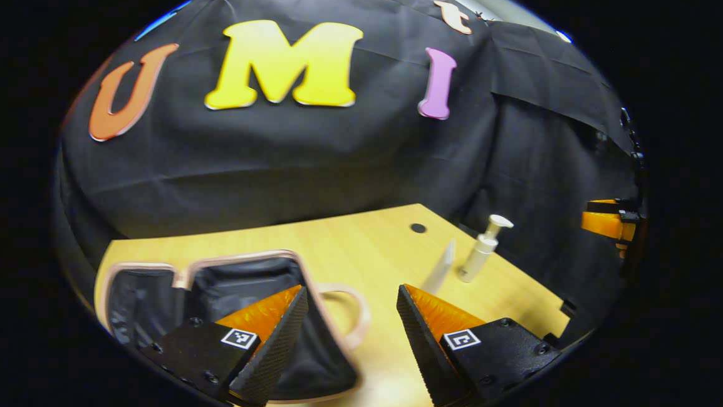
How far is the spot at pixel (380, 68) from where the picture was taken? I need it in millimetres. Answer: 397 mm from the camera.
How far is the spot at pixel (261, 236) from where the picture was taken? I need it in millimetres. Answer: 443 mm from the camera.
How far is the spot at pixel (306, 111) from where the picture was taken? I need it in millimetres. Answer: 382 mm from the camera.
